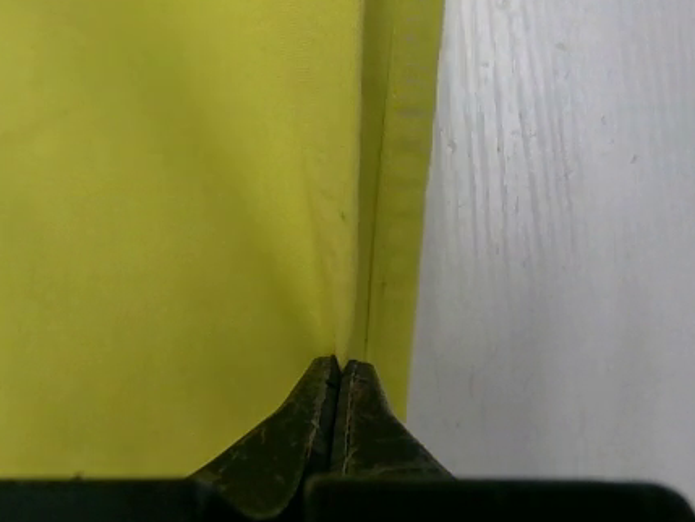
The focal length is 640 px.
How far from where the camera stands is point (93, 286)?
6.76 inches

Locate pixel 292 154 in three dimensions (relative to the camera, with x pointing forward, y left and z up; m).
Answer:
(0.165, 0.014, 0.027)

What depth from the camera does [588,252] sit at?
18.1cm

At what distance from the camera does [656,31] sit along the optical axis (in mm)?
174

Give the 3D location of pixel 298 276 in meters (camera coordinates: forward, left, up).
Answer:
(0.168, 0.013, -0.004)

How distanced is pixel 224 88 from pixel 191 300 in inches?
2.18

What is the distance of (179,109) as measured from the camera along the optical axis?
0.543ft

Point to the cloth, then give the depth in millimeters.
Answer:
(107,187), 169 millimeters

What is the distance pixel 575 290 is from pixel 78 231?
0.139 metres

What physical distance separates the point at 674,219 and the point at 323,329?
0.346ft

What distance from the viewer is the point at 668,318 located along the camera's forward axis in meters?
0.184

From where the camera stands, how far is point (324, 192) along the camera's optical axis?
0.167m

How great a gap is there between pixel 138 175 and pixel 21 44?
0.043 m

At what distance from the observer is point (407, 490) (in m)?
0.034

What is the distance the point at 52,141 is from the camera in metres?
0.168
